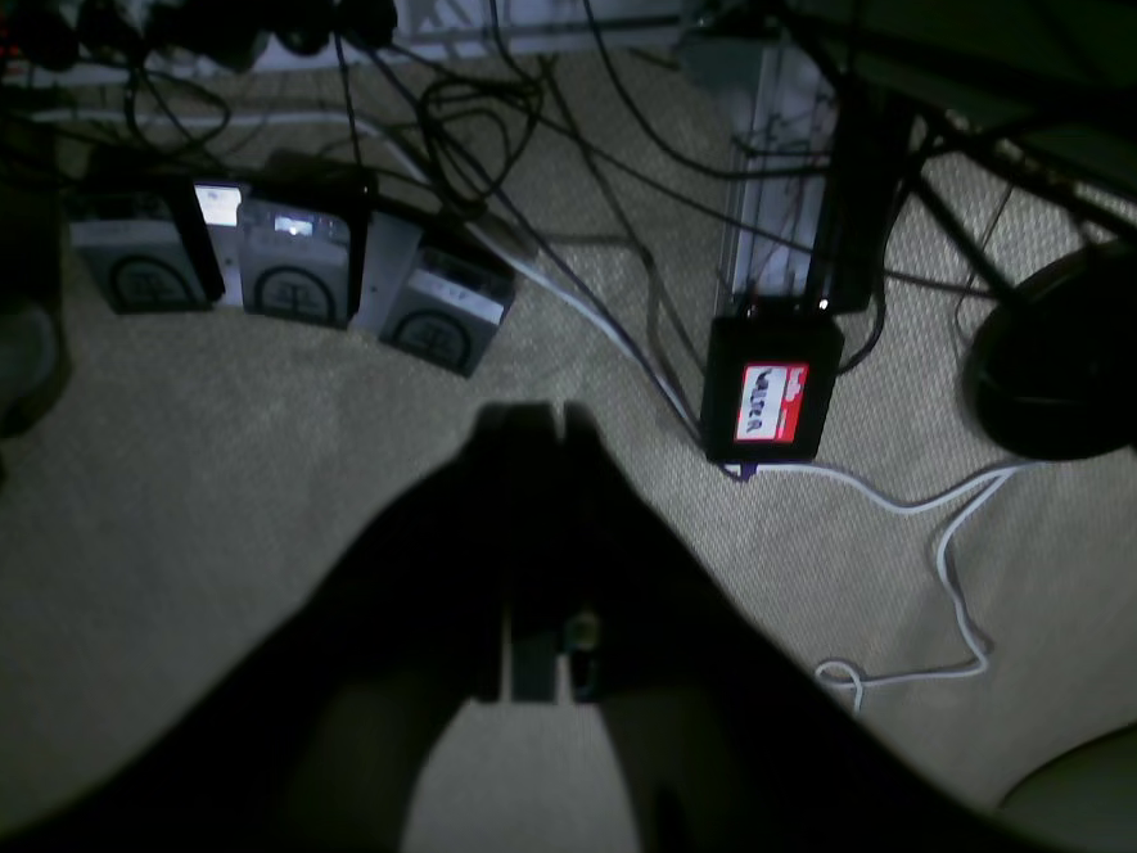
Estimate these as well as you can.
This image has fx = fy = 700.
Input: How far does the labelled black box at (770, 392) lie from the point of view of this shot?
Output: ~0.576 m.
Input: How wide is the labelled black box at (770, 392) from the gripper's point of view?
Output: ~0.102 m.
